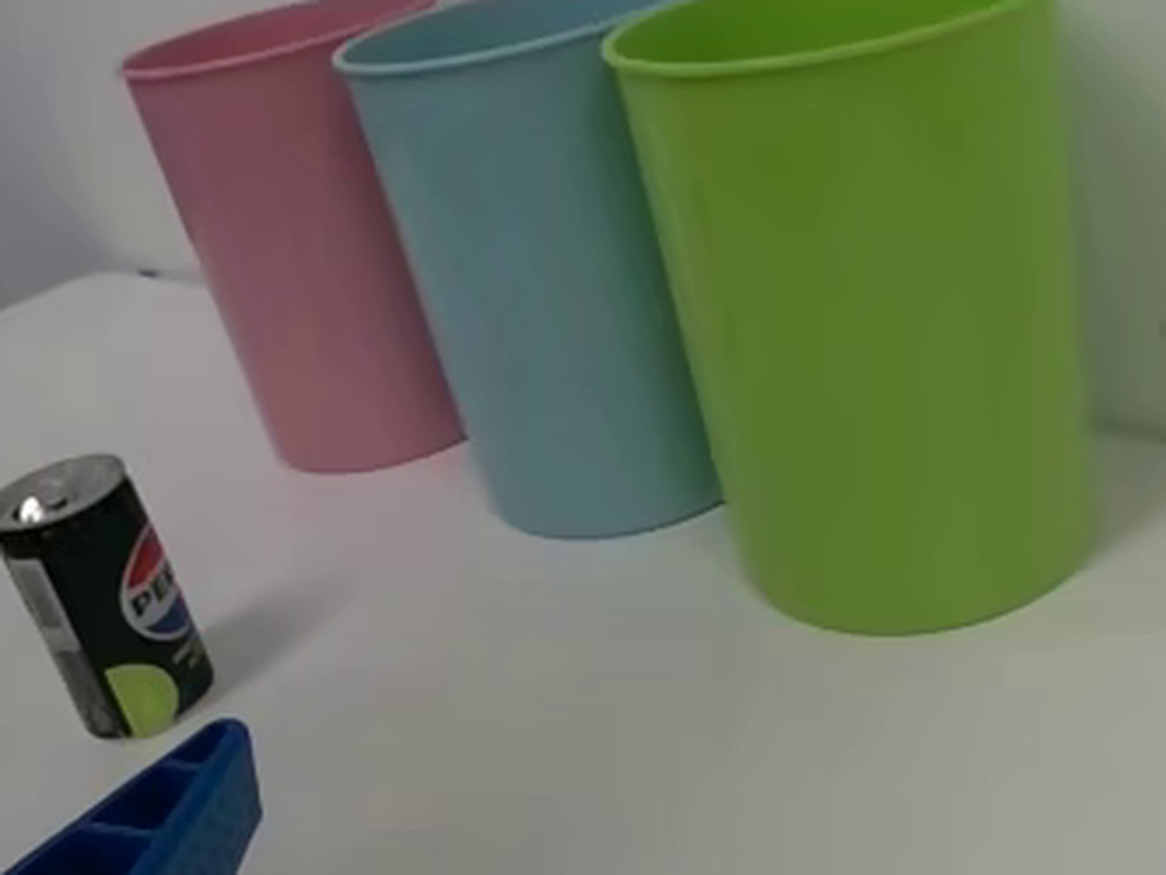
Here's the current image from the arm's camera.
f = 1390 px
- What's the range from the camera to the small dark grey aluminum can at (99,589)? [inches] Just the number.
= 20.4
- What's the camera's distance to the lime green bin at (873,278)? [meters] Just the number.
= 0.450
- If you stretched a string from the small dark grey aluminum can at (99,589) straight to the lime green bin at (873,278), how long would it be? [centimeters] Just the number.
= 31.6
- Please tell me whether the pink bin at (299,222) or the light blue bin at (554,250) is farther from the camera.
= pink bin
